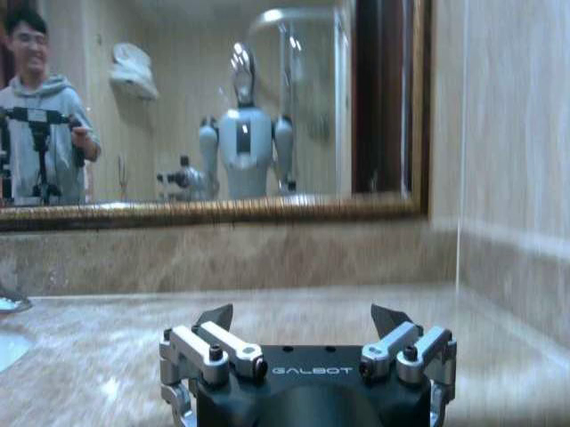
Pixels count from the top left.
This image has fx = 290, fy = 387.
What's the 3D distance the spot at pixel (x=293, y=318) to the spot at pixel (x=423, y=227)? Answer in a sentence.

I'd say 38.8 centimetres.

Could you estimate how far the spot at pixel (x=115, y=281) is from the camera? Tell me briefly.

Roughly 73.5 centimetres from the viewpoint.

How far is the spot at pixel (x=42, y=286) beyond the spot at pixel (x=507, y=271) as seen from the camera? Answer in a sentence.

That's about 17.4 centimetres.

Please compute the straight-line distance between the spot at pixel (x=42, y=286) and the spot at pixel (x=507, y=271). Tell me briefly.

~107.1 centimetres

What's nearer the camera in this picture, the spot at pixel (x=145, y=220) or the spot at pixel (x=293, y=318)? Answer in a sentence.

The closer one is the spot at pixel (x=293, y=318).

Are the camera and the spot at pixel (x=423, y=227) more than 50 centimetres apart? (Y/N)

Y.

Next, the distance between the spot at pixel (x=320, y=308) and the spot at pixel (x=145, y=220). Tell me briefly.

Roughly 45.5 centimetres in a straight line.

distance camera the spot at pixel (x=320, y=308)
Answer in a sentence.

I'd say 61.5 centimetres.

